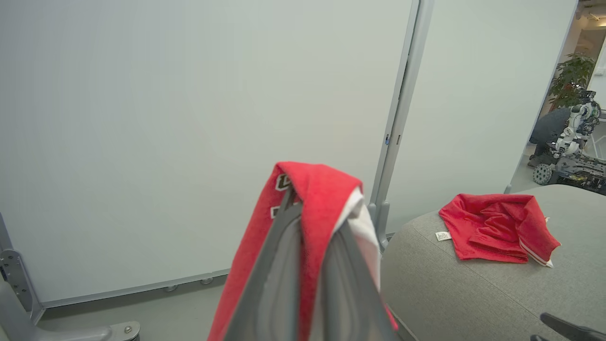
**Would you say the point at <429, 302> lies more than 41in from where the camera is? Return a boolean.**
false

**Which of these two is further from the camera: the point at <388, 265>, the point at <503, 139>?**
the point at <503, 139>

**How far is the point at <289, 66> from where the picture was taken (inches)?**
21.9in

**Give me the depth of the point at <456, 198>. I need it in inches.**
23.3in

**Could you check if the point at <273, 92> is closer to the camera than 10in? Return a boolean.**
false

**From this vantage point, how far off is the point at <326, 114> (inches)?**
25.5in

